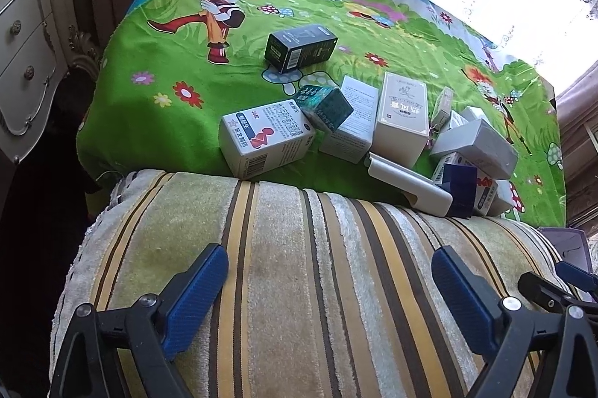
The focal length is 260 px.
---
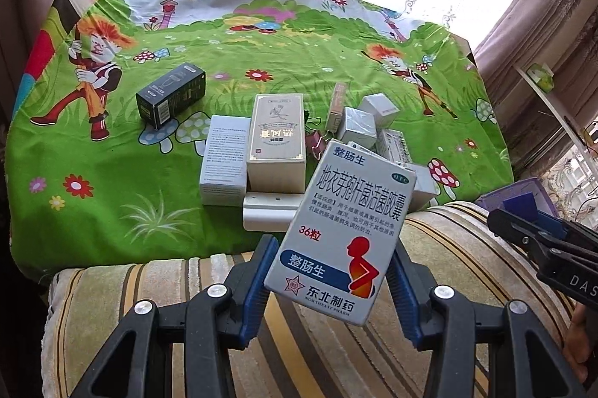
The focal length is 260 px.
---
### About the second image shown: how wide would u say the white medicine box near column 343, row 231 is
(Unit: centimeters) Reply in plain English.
To fit around the white medicine box near column 343, row 231, the fingers should spread 3.9 cm.

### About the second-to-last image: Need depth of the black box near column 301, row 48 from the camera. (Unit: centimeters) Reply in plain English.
Relative to the camera, the black box near column 301, row 48 sits at a depth of 27.8 cm.

